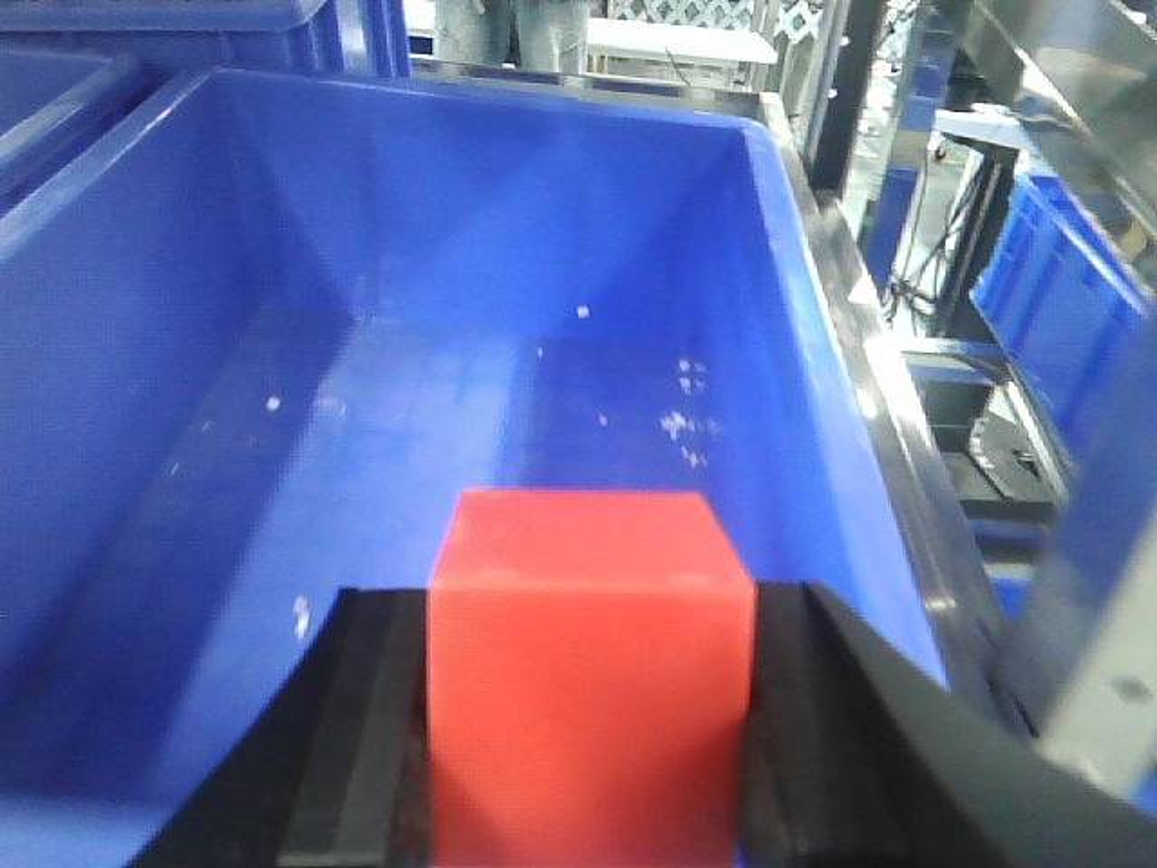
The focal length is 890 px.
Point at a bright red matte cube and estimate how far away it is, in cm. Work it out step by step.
Location: (590, 668)
Endpoints: (427, 679), (751, 679)
Apparent size = 751 - 427 = 324 px
Real size ≈ 3.4 cm
Depth = focal length × real size / apparent size = 890 × 3.4 / 324 = 9.3 cm
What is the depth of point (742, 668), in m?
0.094
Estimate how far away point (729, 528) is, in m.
0.480
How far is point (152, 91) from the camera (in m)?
0.562
